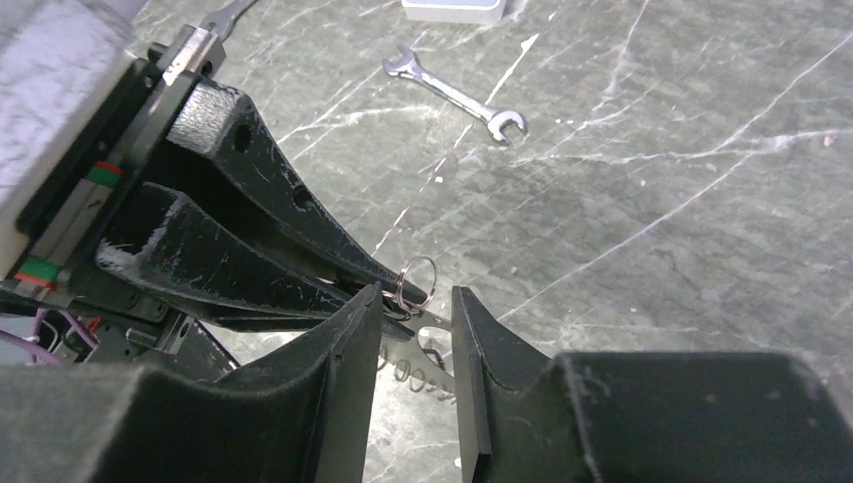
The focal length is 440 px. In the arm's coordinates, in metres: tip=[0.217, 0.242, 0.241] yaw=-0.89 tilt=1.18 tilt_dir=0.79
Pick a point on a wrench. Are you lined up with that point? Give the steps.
Wrench: pixel (406, 69)
Spot straight below the gripper: (503, 339)
Error right in the picture ≈ -0.086 m
Error up in the picture ≈ 0.275 m
Picture right, in the arm's axes = (cos(yaw), sin(yaw)) = (cos(-0.89), sin(-0.89)) = (0.629, -0.777)
Picture up, in the arm's axes = (-sin(yaw), cos(yaw)) = (0.777, 0.629)
Move = error right · picture right + error up · picture up = -0.086 · (0.629, -0.777) + 0.275 · (0.777, 0.629) = (0.160, 0.240) m
Target = tip + move = (0.217, 0.242) + (0.160, 0.240) = (0.377, 0.482) m
Length of the move = √(0.160² + 0.240²) = 0.288 m
Lined up (within 0.02 m)? 0.288 ≥ 0.02, so no
